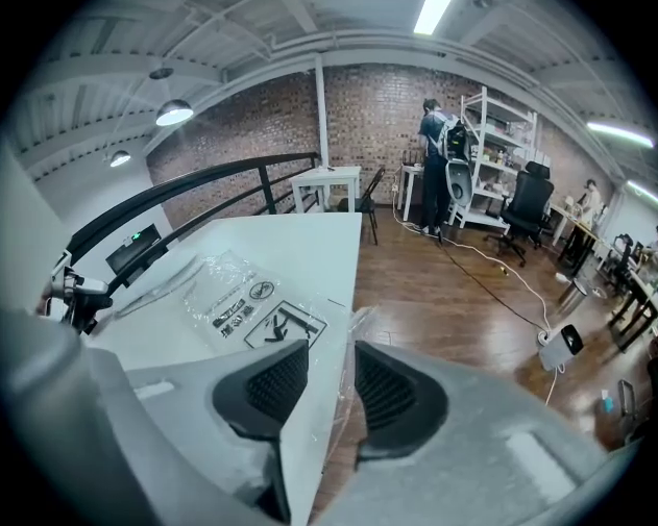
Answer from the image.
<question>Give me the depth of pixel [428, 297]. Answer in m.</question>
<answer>1.08 m or so.</answer>
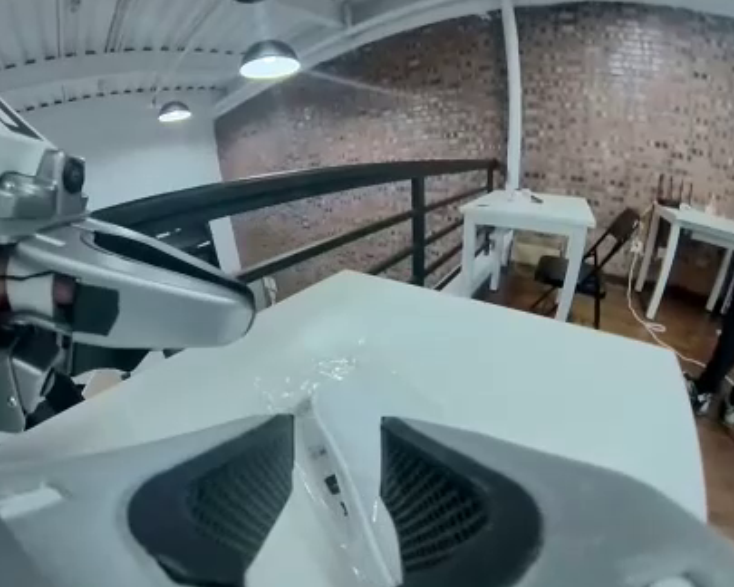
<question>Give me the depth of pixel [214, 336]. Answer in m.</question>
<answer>0.10 m or so.</answer>
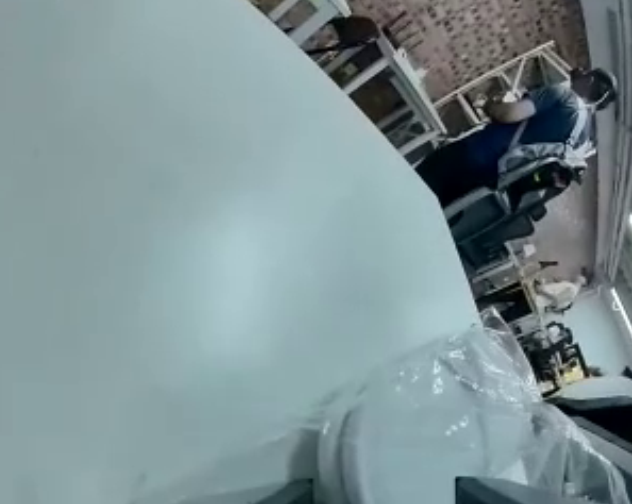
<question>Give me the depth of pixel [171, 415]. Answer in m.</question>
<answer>0.10 m or so.</answer>
